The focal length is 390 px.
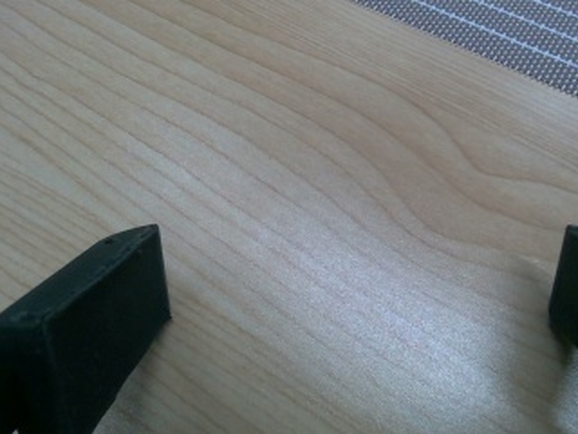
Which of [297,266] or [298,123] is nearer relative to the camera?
[297,266]

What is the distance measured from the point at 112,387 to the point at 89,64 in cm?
11.4

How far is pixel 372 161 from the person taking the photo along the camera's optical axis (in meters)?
0.114

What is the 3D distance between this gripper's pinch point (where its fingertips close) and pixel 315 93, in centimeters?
5.0

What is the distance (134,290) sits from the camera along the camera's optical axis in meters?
0.074

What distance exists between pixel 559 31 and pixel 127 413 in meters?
0.177

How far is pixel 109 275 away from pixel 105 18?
12.2 centimetres

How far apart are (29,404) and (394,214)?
0.085m

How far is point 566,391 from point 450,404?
0.027 meters

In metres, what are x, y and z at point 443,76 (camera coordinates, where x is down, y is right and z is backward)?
(-0.047, 0.051, -0.126)

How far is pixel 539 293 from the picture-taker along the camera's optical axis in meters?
0.093

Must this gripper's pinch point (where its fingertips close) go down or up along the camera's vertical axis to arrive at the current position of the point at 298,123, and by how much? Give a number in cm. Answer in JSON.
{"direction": "up", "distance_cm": 3.5}

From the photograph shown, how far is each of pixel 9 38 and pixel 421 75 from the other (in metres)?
0.146

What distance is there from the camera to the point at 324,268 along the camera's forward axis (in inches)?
3.96

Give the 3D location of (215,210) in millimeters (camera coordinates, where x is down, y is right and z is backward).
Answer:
(-2, -20, -111)

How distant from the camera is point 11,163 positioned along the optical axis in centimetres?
12.3

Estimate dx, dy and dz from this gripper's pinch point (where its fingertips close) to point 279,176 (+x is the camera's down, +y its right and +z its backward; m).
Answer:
(-0.018, -0.021, -0.003)

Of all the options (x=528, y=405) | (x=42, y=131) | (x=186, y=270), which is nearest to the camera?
(x=528, y=405)

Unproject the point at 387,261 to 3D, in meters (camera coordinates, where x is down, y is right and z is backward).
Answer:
(0.011, 0.026, -0.100)

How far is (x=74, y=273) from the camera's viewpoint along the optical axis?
2.64 inches

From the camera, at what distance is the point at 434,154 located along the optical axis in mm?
113

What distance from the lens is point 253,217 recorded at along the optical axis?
10.9cm

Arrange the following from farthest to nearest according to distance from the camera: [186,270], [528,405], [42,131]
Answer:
1. [42,131]
2. [186,270]
3. [528,405]

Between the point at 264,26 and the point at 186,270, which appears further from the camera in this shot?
the point at 264,26

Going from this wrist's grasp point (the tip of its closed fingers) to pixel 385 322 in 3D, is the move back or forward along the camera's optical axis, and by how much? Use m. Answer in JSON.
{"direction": "back", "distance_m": 0.018}

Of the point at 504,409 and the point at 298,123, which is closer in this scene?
the point at 504,409

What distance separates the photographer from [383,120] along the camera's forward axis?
4.73 inches
